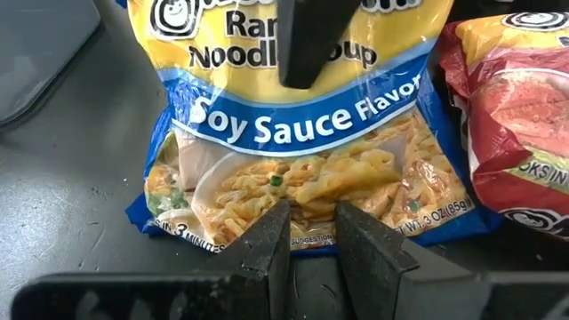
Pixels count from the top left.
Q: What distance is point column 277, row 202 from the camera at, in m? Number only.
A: 0.100
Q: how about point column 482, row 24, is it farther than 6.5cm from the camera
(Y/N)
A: Y
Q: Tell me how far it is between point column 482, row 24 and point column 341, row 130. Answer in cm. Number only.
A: 9.7
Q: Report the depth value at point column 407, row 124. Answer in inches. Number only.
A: 4.0
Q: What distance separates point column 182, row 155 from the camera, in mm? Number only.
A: 101
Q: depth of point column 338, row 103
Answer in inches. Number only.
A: 3.7
